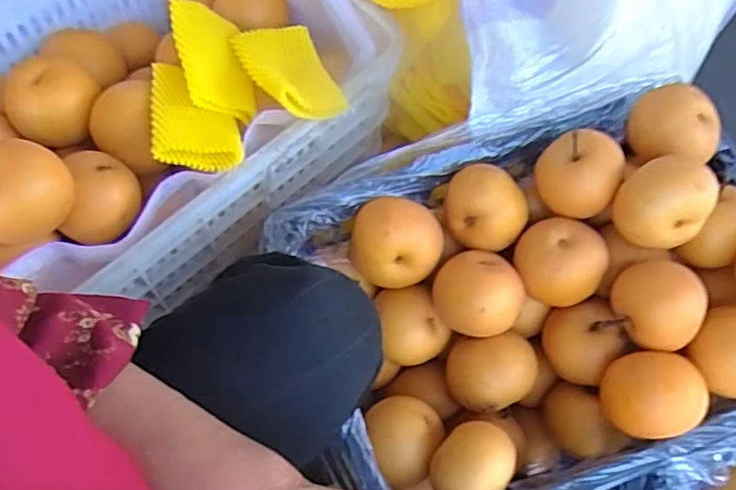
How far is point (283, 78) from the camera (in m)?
0.61
